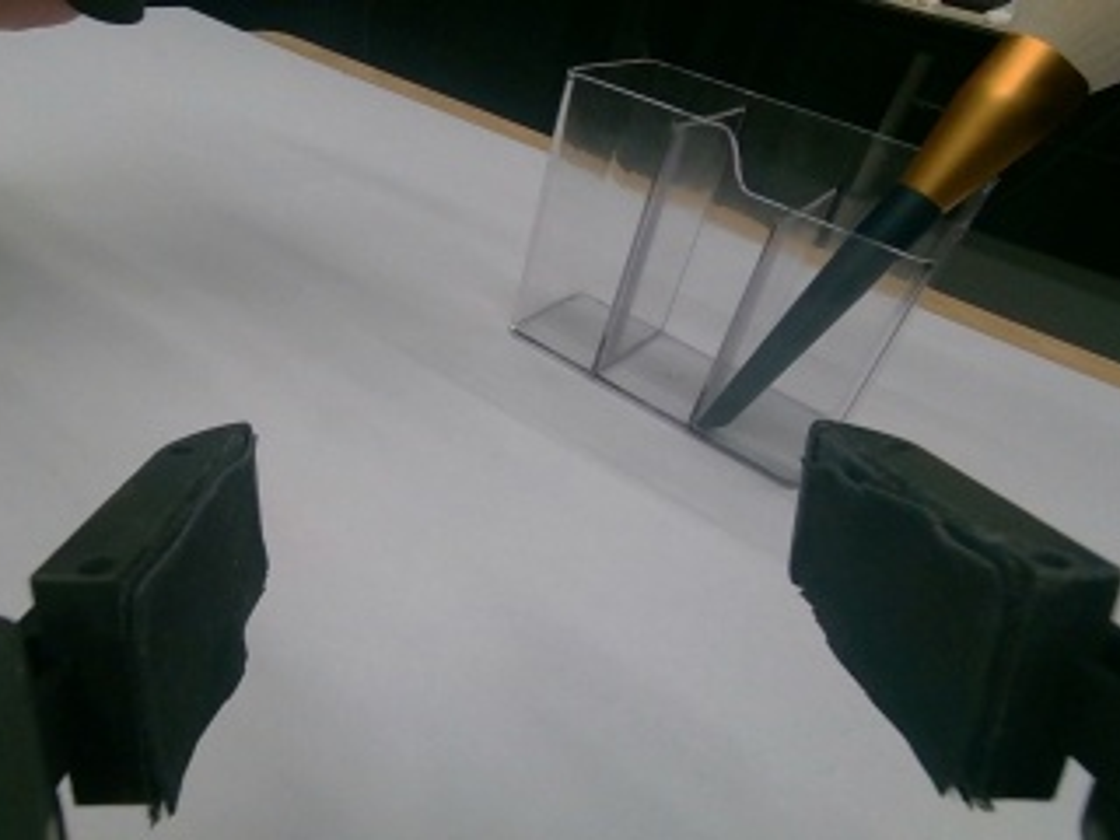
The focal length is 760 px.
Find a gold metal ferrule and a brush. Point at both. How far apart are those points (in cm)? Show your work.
Gold metal ferrule: at (1027, 89), depth ≈ 21.3 cm
Brush: at (1083, 43), depth ≈ 20.4 cm
Difference across the image ≈ 1.2 cm
Depth difference = 21.3 - 20.4 = 0.9 cm
Straight-line distance = √(difference across the image² + depth difference²) = √(1.2² + 0.9²) = 1.5 cm
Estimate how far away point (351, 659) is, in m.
0.178
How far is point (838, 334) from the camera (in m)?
0.226
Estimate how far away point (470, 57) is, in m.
1.817
